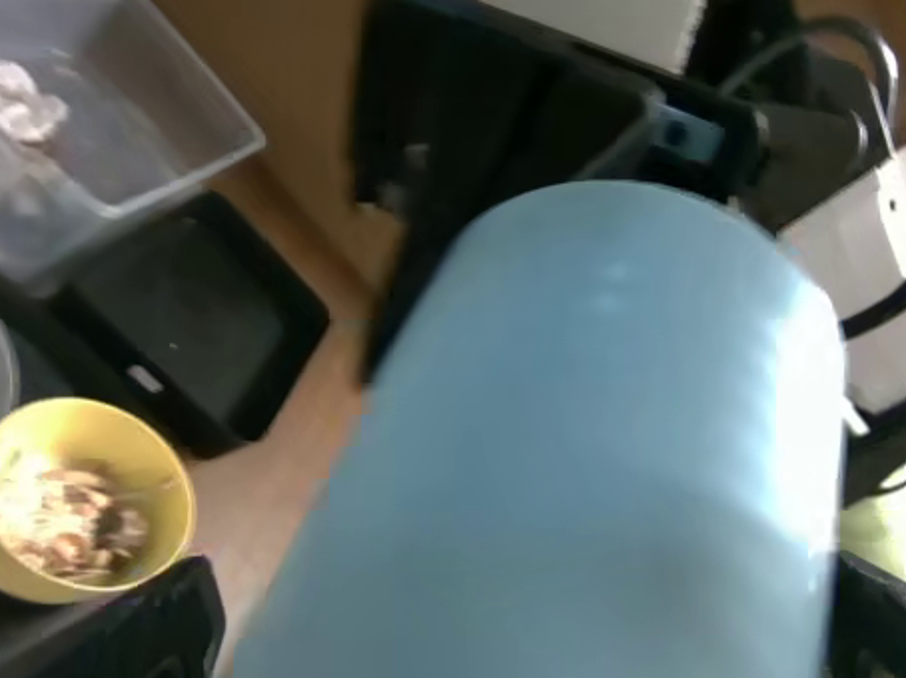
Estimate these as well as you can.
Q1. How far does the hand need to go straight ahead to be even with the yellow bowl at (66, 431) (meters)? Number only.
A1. 0.263

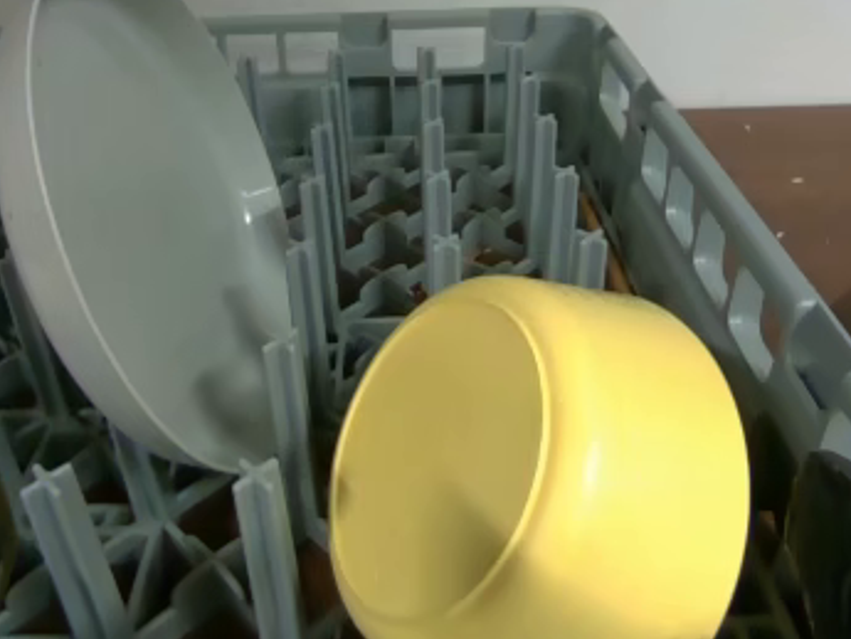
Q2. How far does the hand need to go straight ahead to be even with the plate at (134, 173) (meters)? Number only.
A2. 0.200

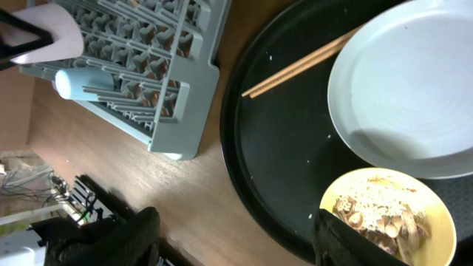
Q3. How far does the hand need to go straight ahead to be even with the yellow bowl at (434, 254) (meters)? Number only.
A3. 0.094

